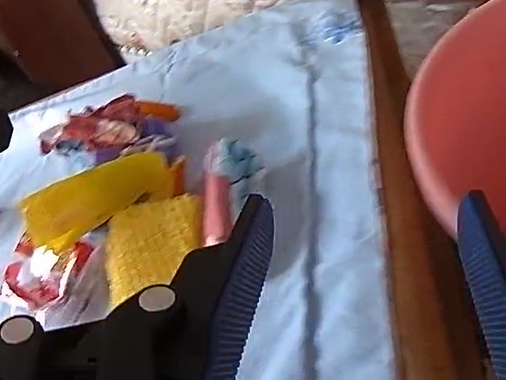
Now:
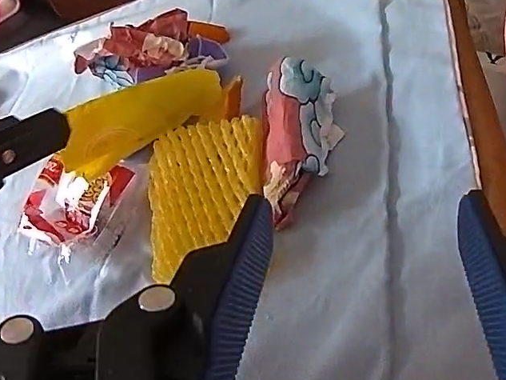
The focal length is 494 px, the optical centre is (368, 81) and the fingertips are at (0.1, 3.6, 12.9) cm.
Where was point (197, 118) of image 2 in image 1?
[147, 195]
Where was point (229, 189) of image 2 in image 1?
[173, 260]
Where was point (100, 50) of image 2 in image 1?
[61, 135]
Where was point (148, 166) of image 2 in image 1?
[105, 240]
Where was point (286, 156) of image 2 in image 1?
[218, 231]
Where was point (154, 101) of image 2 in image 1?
[108, 182]
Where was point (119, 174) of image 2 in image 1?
[82, 247]
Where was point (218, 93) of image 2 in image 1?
[164, 173]
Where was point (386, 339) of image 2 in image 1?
out of view
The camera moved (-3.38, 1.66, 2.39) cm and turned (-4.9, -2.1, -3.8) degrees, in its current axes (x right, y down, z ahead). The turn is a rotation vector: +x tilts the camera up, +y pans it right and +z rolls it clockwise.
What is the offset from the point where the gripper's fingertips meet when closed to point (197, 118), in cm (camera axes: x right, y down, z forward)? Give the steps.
In image 1: (147, 195)
Lens distortion: too large to triangulate
Depth ≈ 25.3 cm
Right of the camera ≈ -9.2 cm
Down from the camera ≈ 1.9 cm
Offset = (right, down, depth) − fingertips = (-9.2, 1.9, 25.3) − (0.1, 3.6, 12.9) = (-9.3, -1.7, 12.4) cm
Between the fingers? no
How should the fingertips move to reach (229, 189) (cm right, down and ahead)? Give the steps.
In image 1: (173, 260)
Lens distortion: too large to triangulate
Depth ≈ 21.1 cm
Right of the camera ≈ -6.2 cm
Down from the camera ≈ 4.8 cm
Offset = (right, down, depth) − fingertips = (-6.2, 4.8, 21.1) − (0.1, 3.6, 12.9) = (-6.3, 1.2, 8.2) cm
Between the fingers? no
